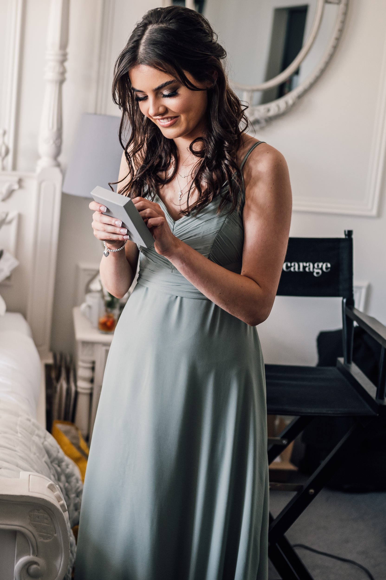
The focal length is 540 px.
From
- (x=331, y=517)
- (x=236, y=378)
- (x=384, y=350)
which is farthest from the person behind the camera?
(x=331, y=517)

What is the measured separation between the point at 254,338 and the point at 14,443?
2.02 feet

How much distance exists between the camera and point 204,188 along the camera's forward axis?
1.08 meters

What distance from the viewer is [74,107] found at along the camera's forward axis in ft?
7.68

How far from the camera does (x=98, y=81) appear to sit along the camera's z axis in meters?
2.32

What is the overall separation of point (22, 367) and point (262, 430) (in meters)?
0.97

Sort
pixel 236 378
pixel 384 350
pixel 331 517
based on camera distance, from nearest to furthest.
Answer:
pixel 236 378 < pixel 384 350 < pixel 331 517

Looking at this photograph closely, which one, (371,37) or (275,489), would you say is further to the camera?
(371,37)

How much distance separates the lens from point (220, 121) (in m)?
1.06

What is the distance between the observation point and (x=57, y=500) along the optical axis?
940 millimetres

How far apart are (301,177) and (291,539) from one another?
1.58 metres

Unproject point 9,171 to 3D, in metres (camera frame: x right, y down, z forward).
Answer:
(-0.77, -0.50, 2.26)

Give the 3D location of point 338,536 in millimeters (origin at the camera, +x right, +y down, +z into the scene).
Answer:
(555, 939, 2051)

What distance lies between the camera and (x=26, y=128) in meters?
2.31

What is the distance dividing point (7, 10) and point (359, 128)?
163 centimetres

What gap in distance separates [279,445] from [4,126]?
1.71 meters

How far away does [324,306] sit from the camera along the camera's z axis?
8.86 ft

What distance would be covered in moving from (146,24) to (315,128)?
169cm

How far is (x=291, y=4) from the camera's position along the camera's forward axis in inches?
96.0

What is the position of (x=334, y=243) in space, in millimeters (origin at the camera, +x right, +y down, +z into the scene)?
(516, -171, 1961)

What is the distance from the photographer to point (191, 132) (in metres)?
1.12

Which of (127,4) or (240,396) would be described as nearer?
(240,396)

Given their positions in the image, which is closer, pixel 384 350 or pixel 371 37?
pixel 384 350
